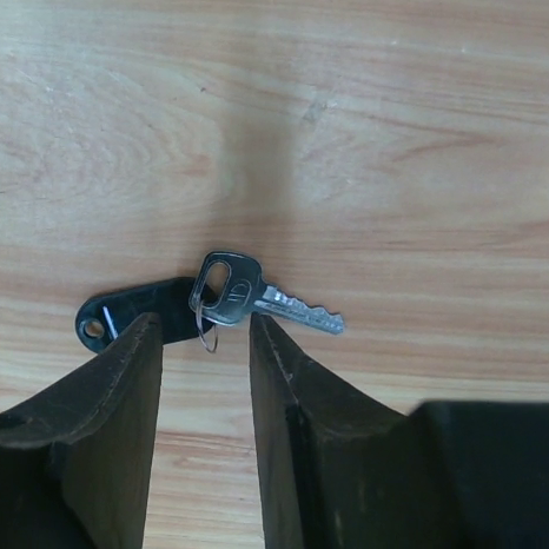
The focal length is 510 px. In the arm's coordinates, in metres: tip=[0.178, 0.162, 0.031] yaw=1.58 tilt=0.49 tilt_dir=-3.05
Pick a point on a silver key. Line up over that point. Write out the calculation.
Silver key: pixel (265, 295)
Where the gripper would land: (190, 297)
Gap right in the image ~ 0.024 m
Gap up in the image ~ 0.001 m
Image right, in the arm's axes = (cos(yaw), sin(yaw)) = (cos(1.58), sin(1.58)) = (-0.009, 1.000)
Image up, in the arm's axes = (-sin(yaw), cos(yaw)) = (-1.000, -0.009)
Move = gap right * image right + gap up * image up = 0.024 * (-0.009, 1.000) + 0.001 * (-1.000, -0.009) = (-0.001, 0.024) m
New position = tip + move = (0.178, 0.162) + (-0.001, 0.024) = (0.177, 0.186) m
Length of the move = sqrt((-0.001)**2 + 0.024**2) = 0.024 m
Lined up already (within 0.02 m)? 0.024 >= 0.02, so no
